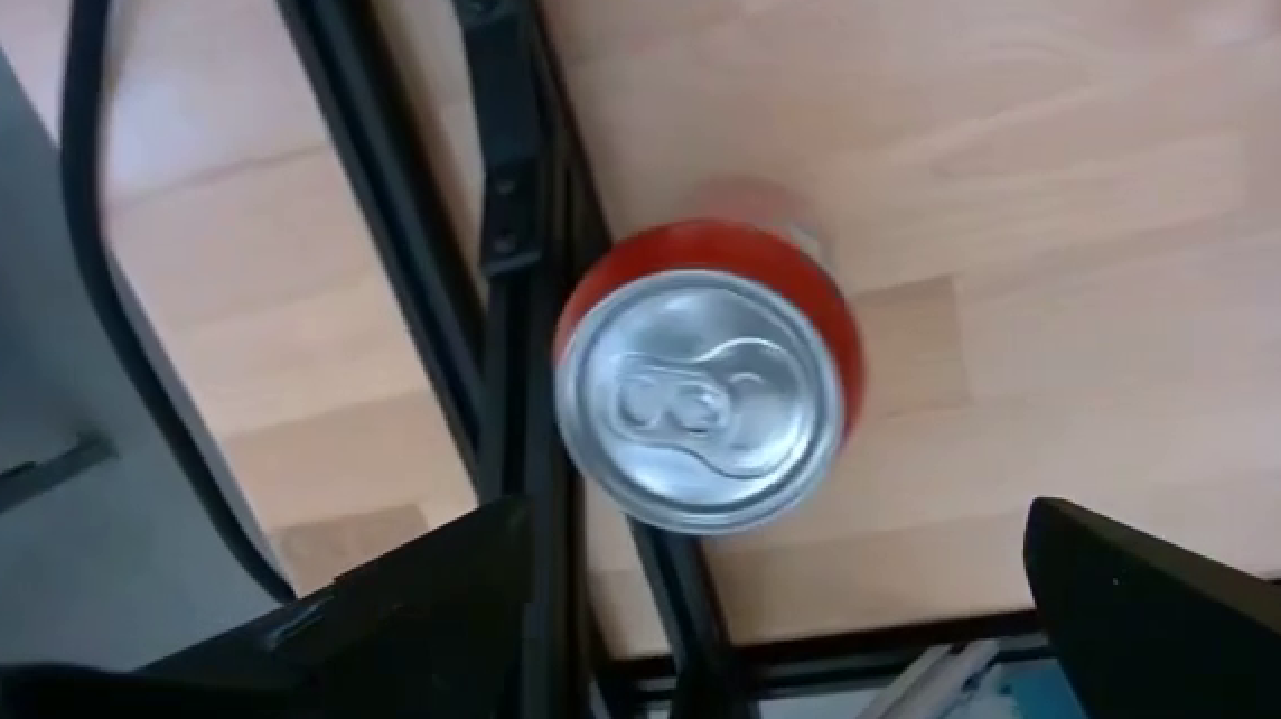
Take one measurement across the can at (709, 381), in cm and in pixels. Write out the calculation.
Real size ≈ 6.1 cm
Opposite edges: (702, 218), (716, 534)
Size in pixels = √((716 − 702)² + (534 − 218)²) = 316 px
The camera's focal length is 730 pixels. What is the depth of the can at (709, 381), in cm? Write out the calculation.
Distance from the camera = focal length × real size ÷ size in pixels = 730 × 6.1 ÷ 316 = 14.1 cm
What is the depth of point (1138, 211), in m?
0.229
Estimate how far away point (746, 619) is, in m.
0.312
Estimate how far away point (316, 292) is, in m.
0.287
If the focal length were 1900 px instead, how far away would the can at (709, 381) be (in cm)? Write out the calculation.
Distance from the camera = focal length × real size ÷ size in pixels = 1900 × 6.1 ÷ 316 = 36.7 cm
